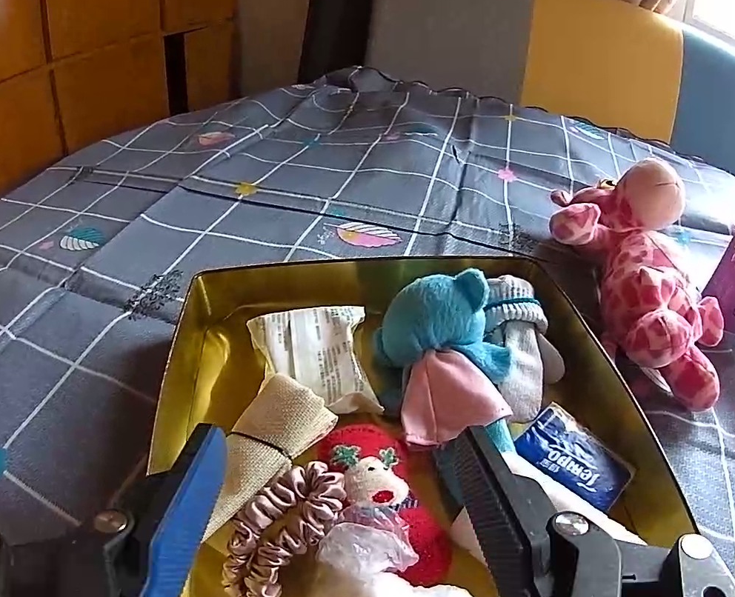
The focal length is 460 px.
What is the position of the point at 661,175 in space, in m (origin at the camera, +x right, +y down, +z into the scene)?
(0.292, -0.122, 0.371)

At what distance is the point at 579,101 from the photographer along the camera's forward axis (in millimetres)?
879

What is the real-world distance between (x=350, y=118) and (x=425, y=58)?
1.087 feet

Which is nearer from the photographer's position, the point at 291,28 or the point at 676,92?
the point at 676,92

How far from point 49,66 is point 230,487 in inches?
34.90

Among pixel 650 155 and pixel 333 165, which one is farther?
pixel 650 155

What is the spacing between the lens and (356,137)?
0.698 meters

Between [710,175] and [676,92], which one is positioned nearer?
[710,175]

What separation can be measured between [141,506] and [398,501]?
6.43 inches

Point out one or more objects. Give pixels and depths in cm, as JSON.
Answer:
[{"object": "blue tissue pack", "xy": [573, 462], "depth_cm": 23.3}, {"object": "giraffe", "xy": [647, 277], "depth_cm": 30.4}, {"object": "blue plush", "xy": [432, 321], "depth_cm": 27.6}, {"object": "red doll", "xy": [380, 469], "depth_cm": 21.8}, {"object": "gold tin box", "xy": [187, 358], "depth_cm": 28.5}, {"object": "pink scrunchie", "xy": [269, 529], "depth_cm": 19.0}]

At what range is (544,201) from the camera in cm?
57.0

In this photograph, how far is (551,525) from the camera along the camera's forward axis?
72mm

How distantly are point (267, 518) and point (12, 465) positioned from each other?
195 millimetres

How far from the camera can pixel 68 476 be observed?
0.227m

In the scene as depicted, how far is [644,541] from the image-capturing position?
20.5 centimetres

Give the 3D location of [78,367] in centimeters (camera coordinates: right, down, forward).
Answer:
(-22.1, 5.2, 29.7)

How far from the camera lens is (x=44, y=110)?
0.667m

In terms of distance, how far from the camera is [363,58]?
3.438ft
